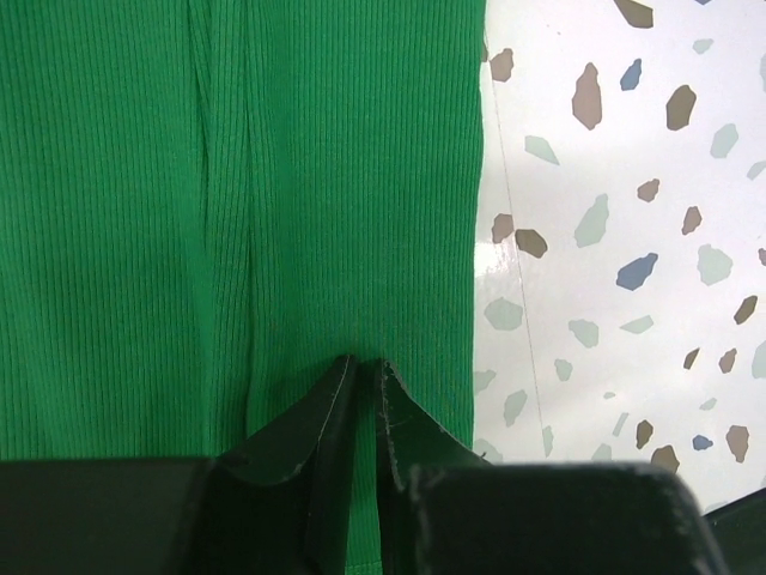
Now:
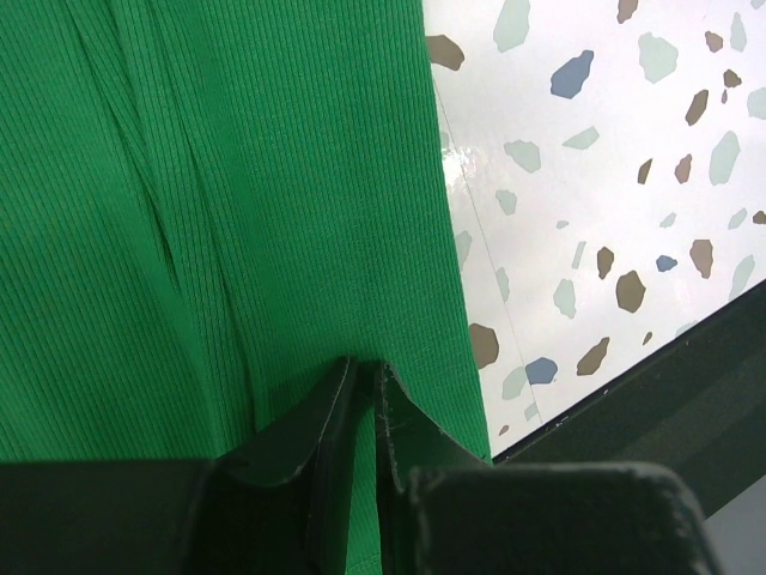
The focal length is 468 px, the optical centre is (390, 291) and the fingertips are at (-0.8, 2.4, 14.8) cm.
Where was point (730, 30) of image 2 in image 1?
out of view
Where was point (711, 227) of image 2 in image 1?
[749, 416]
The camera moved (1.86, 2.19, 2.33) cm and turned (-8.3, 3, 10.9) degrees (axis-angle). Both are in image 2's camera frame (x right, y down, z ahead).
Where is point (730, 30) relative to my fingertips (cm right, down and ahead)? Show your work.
Match in image 1: out of view, so can't triangulate
Depth by eye ≈ 17.2 cm
Right of the camera ≈ 12.7 cm
Down from the camera ≈ -9.7 cm
Offset = (right, down, depth) − fingertips = (12.7, -9.7, 17.2) − (-0.8, 2.4, 14.8) = (13.5, -12.1, 2.4) cm
Between the fingers? no
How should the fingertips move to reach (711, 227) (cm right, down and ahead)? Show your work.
Match in image 1: (749, 416)
Lens distortion: small
With the camera's turn undone = (749, 416) rotated by (8.3, -3, -10.9) degrees = (716, 279)
Disparity in y = 279 − 227 = 52 px
Pixels from centre = 279 − 291 = -12 px
Depth = (focal length × move down − pixels from centre × move ahead) ÷ disparity = (468 × 2.19 − (-12) × 2.33) ÷ 52 = (1024.92 − (-27.96)) ÷ 52 = 1052.88 ÷ 52 = 20.2 cm
Right of the camera = (x − centre x) × depth ÷ focal length = (711 − 390) × 20.2 ÷ 468 = 13.9 cm
Down from the camera = (y − centre y) × depth ÷ focal length = (227 − 291) × 20.2 ÷ 468 = -2.8 cm
Offset = (right, down, depth) − fingertips = (13.9, -2.8, 20.2) − (-0.8, 2.4, 14.8) = (14.7, -5.2, 5.4) cm
Between the fingers? no
